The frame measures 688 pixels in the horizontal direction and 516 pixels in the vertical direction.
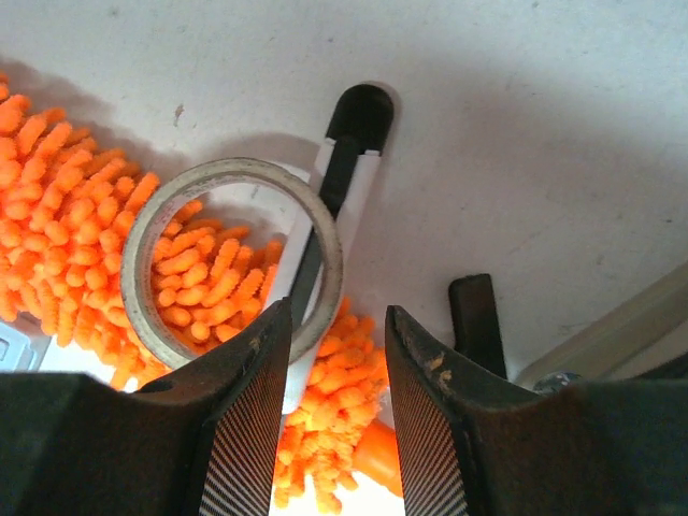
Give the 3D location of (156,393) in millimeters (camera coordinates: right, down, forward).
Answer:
(-31, 22, 70)

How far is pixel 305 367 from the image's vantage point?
0.173 metres

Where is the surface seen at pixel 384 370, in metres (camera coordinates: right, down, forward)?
(0.018, 0.047, 0.185)

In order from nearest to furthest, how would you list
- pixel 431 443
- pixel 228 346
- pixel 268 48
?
1. pixel 431 443
2. pixel 228 346
3. pixel 268 48

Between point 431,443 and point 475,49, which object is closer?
point 431,443

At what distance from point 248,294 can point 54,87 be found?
0.522 ft

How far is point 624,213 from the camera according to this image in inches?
7.62

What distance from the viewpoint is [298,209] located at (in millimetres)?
187

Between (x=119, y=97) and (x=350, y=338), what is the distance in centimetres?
17.2

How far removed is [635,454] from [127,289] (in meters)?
0.178

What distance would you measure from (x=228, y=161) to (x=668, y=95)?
19.8 centimetres

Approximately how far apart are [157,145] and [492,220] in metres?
0.172

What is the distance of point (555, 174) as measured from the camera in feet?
0.644

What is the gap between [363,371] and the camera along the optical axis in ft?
0.582

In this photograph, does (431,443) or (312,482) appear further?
(312,482)

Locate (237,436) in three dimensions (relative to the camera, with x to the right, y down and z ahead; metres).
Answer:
(-0.019, 0.031, 0.074)

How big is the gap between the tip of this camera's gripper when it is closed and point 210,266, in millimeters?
69

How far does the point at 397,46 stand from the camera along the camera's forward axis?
20.2 cm

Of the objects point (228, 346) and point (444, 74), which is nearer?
point (228, 346)

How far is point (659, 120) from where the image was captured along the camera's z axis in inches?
7.49

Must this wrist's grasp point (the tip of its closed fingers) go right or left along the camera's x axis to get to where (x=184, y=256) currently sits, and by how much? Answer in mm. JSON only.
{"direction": "left", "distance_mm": 66}

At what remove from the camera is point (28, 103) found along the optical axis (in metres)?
0.195

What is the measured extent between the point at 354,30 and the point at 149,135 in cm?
11.6

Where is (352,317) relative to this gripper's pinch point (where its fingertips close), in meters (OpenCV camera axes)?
(0.006, 0.007, 0.041)

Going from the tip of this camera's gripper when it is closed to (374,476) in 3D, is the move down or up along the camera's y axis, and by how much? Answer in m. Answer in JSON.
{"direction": "down", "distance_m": 0.076}

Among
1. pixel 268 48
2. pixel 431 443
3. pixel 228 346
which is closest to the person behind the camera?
pixel 431 443

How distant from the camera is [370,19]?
203mm
